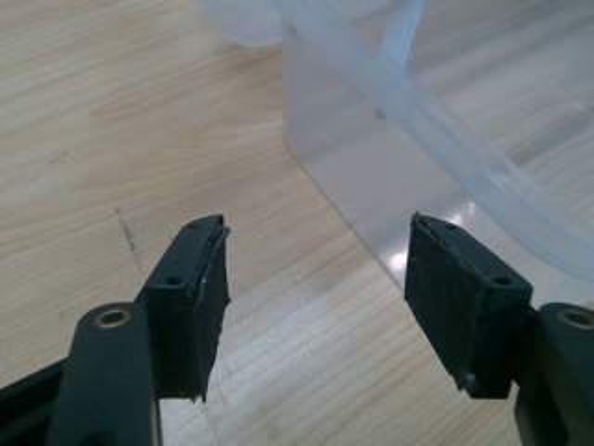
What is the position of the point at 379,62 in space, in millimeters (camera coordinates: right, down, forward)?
(28, -55, 139)

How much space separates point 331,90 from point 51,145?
177 mm

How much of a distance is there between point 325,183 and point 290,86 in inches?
2.25

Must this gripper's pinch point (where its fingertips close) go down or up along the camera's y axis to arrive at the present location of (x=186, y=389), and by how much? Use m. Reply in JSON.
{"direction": "down", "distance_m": 0.024}

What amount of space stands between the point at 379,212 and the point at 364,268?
0.115ft

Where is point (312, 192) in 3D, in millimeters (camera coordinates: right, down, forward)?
(9, -18, 232)

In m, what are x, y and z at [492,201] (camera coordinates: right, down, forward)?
(0.055, -0.006, 0.117)

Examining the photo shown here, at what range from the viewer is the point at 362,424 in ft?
0.564

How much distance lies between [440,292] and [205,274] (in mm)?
50

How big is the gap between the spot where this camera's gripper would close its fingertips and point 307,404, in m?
0.094

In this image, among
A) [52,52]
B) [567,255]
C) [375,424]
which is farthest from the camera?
[52,52]

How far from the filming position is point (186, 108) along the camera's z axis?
0.262 m

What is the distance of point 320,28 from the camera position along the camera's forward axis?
155 millimetres

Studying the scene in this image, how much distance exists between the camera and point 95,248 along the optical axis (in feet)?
0.682

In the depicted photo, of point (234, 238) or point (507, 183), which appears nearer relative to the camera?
point (507, 183)

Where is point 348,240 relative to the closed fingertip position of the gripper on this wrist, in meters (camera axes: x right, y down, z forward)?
(0.024, 0.002, 0.103)

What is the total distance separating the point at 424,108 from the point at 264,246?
0.370 ft

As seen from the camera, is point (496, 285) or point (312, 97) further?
point (312, 97)

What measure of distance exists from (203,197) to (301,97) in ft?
0.254

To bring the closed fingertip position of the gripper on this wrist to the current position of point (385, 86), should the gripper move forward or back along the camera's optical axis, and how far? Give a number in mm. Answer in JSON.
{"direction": "forward", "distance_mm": 25}

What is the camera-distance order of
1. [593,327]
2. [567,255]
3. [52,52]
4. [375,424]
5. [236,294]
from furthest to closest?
[52,52] > [236,294] > [375,424] > [567,255] > [593,327]

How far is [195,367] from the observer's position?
0.243ft

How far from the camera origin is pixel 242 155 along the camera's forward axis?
9.61 inches

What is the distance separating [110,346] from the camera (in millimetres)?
60

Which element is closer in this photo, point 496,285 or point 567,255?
point 496,285

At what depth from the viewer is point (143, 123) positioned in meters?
0.254

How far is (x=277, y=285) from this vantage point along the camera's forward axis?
20.2 centimetres
